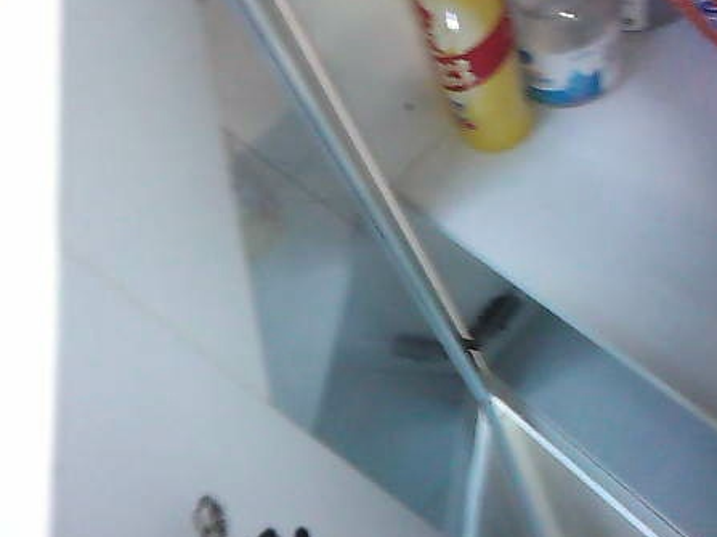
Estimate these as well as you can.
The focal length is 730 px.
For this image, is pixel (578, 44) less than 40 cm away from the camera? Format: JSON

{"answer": false}

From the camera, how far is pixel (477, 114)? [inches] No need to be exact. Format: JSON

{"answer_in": 21}

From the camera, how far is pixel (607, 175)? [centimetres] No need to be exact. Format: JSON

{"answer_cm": 54}

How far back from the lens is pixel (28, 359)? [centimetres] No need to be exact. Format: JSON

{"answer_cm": 10}

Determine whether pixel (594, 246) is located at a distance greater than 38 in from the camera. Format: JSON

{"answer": false}

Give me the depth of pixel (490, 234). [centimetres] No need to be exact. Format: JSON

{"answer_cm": 55}

